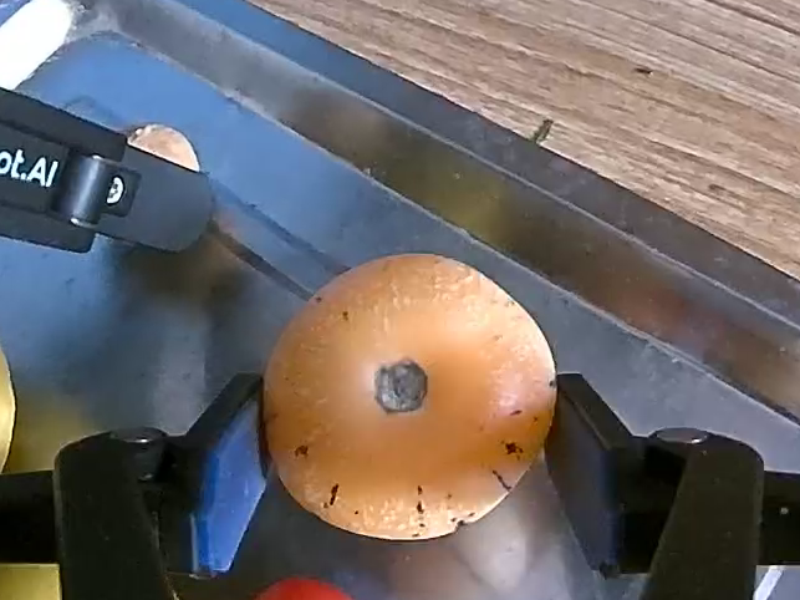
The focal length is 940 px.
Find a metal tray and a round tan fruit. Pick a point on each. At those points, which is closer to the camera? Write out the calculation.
Metal tray: pixel (332, 166), depth: about 22.6 cm
Round tan fruit: pixel (408, 396), depth: about 12.6 cm
Depths: 12.6 < 22.6
Answer: round tan fruit
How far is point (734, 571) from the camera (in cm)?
6.8
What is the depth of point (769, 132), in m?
0.212
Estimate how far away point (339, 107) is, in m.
0.225
